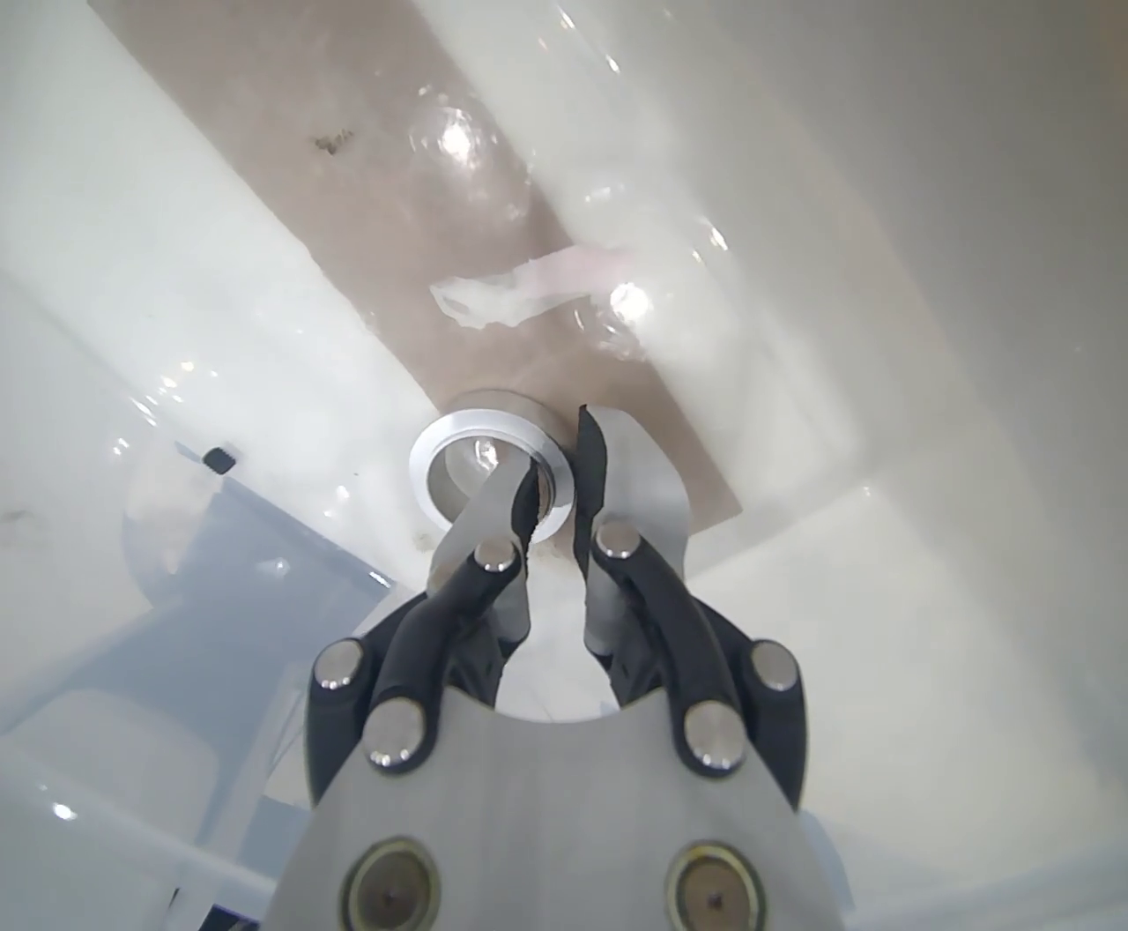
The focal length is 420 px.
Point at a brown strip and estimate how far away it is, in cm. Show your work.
Pixel: (370, 204)
Edge pixels: (355, 308), (522, 162)
Span in the image = √((522 - 355)² + (308 - 162)²) = 222 px
True span ≈ 5.7 cm
Distance from the camera = focal length × true span / span in the image = 420 × 5.7 / 222 = 10.8 cm
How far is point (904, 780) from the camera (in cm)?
22.4
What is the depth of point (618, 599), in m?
0.084
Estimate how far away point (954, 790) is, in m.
0.229
